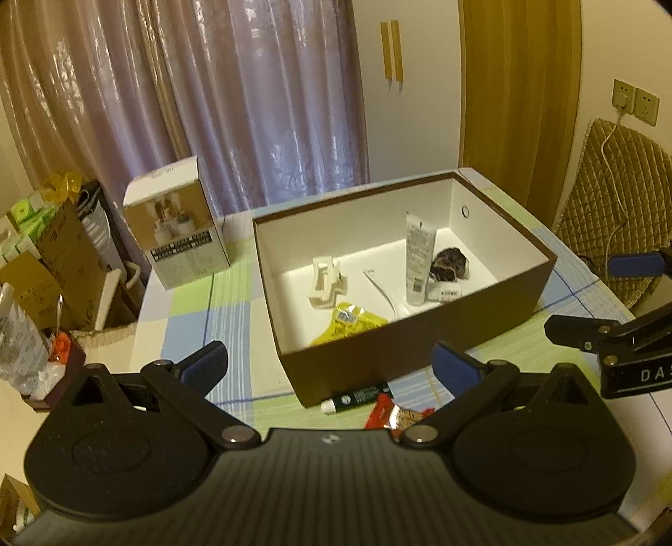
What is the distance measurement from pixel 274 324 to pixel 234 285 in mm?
232

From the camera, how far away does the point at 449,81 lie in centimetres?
65.9

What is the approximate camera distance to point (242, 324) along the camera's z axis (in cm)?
44.8

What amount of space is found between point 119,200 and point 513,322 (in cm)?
168.4

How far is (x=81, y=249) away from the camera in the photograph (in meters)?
0.969

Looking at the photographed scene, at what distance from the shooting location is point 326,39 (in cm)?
113.0

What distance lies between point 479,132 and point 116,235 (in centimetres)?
170.1

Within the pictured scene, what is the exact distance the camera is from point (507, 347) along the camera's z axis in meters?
0.362

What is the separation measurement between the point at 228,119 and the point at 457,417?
4.960 feet

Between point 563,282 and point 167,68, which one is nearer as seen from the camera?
point 563,282

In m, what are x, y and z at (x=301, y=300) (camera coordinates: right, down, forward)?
(-0.044, 0.050, 0.472)

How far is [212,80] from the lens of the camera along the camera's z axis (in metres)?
1.134

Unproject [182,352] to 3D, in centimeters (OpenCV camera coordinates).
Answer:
(-22.0, 12.6, 41.4)

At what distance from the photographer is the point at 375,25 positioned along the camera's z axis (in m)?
0.902

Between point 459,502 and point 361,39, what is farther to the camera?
point 361,39

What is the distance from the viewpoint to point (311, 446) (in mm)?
56

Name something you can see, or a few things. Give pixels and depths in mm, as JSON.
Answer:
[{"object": "white hair clip", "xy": [326, 282], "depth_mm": 455}, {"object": "dark crumpled wrapper", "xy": [450, 263], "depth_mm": 440}, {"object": "dark green tube", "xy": [359, 397], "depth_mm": 336}, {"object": "thin white stick", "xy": [388, 293], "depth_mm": 454}, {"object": "yellow packet", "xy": [349, 324], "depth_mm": 413}, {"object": "white tube", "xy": [418, 261], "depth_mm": 384}]
